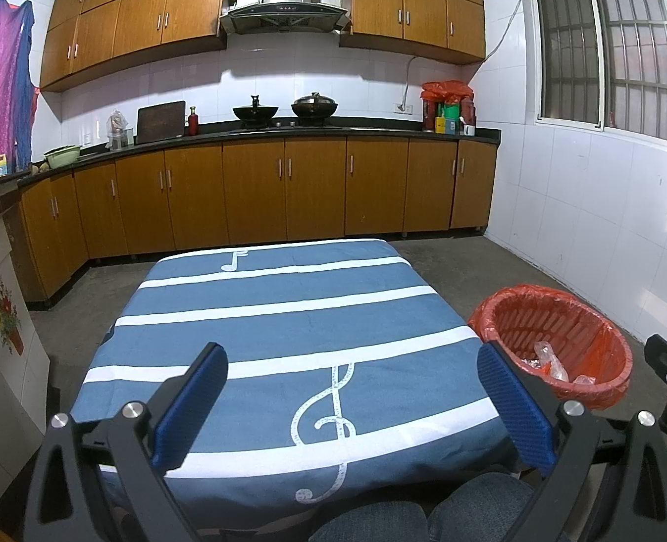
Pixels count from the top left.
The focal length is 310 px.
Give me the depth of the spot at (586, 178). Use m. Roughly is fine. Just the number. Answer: 1.2
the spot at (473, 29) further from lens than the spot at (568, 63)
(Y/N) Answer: Y
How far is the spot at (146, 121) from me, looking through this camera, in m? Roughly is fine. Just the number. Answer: 1.8
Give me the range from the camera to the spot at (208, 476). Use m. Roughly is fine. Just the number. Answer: 0.2
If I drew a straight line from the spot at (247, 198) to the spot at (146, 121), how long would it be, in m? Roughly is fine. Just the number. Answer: 1.1
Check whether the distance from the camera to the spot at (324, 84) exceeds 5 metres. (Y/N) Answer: N
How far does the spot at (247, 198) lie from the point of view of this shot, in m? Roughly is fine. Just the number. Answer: 1.7
